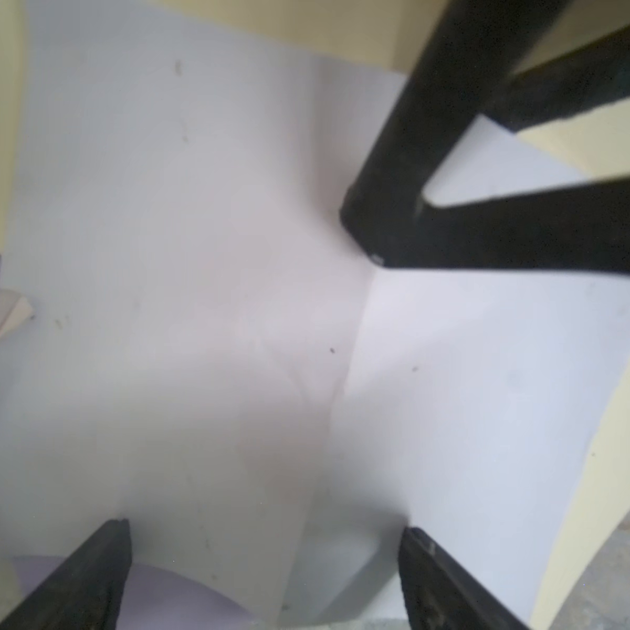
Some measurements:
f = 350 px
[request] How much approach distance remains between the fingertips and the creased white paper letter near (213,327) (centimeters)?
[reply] 1.8 centimeters from the fingertips.
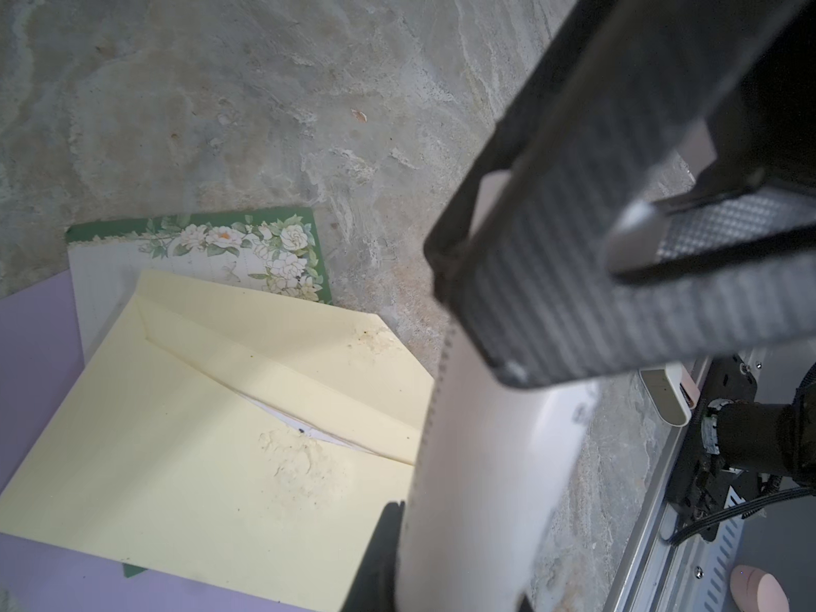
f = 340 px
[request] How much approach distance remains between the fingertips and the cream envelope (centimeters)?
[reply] 7.8 centimeters from the fingertips.
